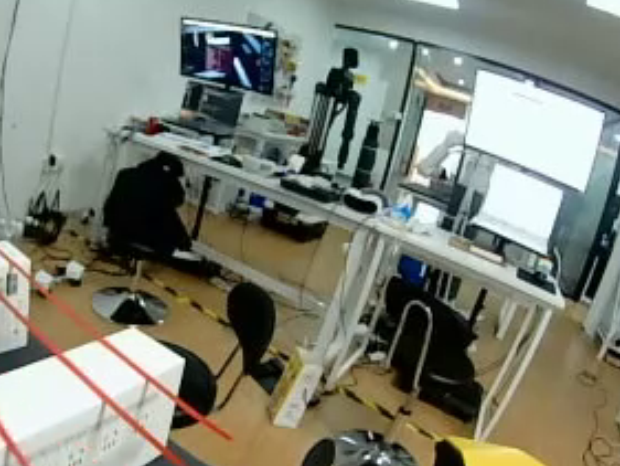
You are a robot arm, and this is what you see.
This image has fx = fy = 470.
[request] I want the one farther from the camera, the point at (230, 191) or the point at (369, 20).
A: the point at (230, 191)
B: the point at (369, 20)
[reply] B
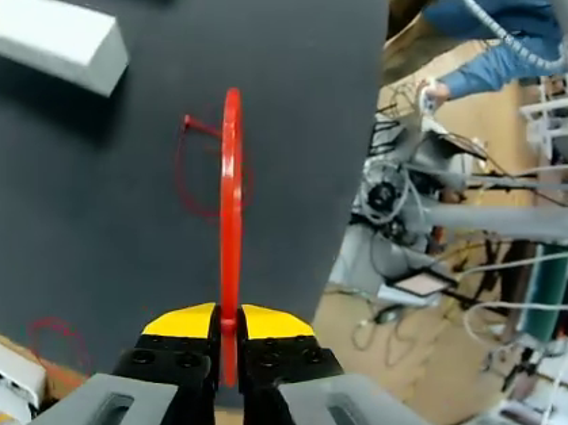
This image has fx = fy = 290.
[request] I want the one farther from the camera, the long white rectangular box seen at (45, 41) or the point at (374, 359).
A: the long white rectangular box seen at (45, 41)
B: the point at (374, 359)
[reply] B
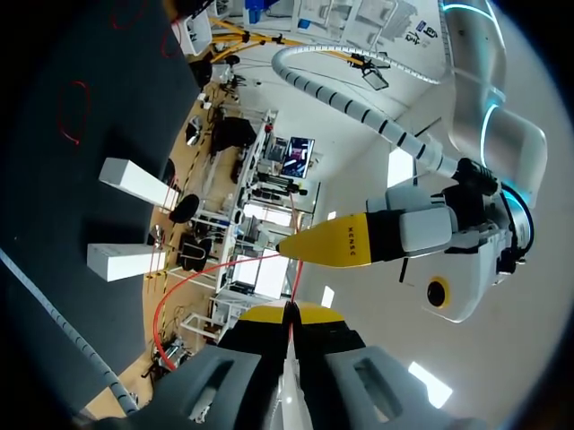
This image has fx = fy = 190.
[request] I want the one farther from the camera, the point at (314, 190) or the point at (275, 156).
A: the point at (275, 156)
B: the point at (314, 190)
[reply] B
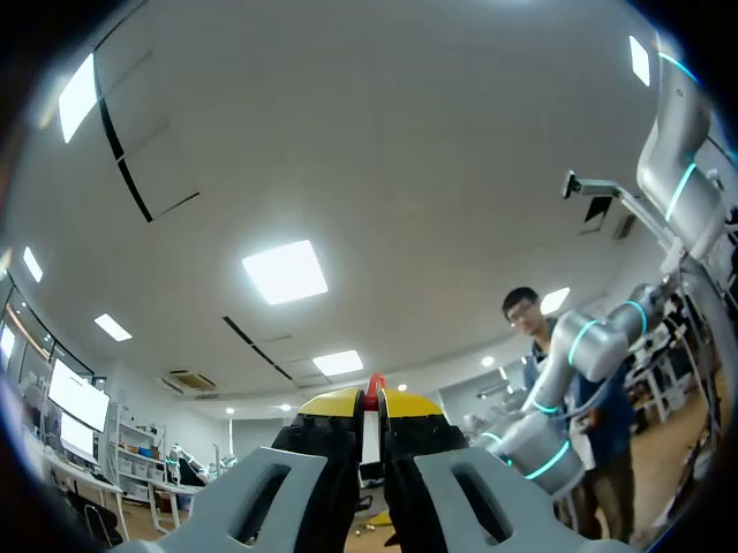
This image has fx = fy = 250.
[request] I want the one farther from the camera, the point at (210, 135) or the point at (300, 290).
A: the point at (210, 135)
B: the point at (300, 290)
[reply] B
